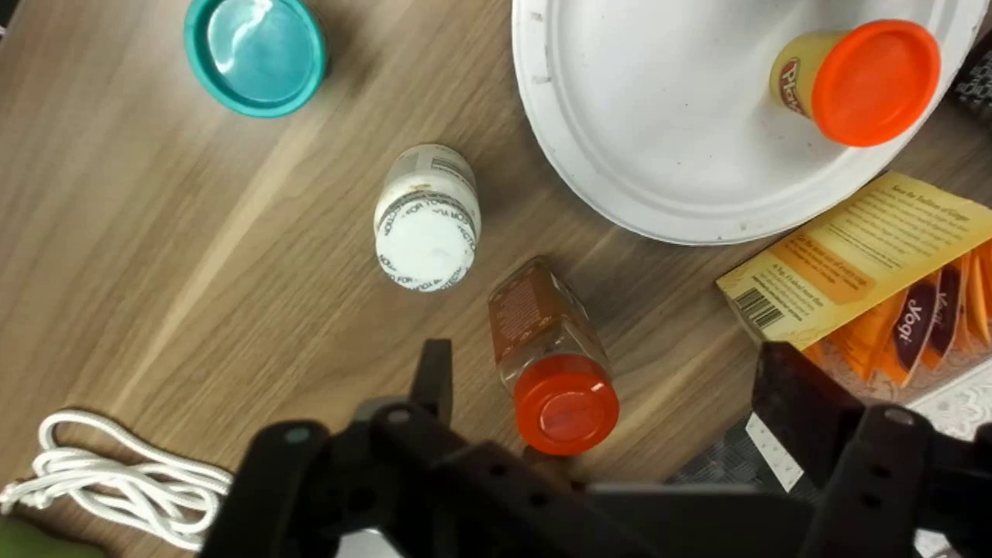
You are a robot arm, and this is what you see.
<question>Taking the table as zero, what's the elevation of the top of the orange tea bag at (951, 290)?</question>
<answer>2.9 inches</answer>
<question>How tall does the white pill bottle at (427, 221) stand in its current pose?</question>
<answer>3.3 inches</answer>
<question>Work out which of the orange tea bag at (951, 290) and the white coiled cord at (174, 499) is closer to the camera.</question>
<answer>The orange tea bag</answer>
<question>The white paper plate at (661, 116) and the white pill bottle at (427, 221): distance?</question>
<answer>5.7 inches</answer>
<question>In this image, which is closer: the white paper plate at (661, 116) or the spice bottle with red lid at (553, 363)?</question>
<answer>The spice bottle with red lid</answer>
